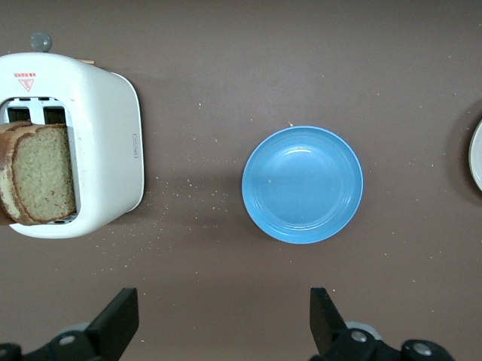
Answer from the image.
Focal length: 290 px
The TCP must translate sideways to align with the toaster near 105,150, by 16.1 cm left.
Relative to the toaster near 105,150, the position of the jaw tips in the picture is lower.
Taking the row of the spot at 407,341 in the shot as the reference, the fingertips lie above it.
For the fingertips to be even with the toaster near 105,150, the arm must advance 20.5 cm.
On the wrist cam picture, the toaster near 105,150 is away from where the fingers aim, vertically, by 8.7 cm up.
